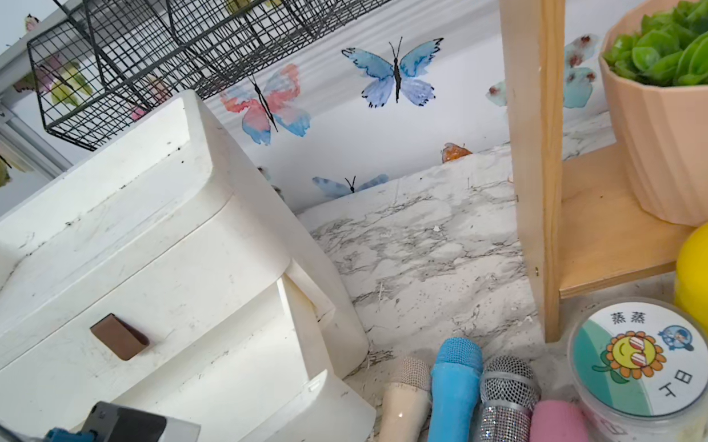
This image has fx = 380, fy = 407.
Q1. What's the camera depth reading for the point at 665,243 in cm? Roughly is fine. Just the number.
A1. 27

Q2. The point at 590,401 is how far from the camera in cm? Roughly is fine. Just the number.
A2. 22

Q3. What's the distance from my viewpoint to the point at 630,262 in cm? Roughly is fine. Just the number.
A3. 27

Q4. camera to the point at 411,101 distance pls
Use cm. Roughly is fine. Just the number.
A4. 61

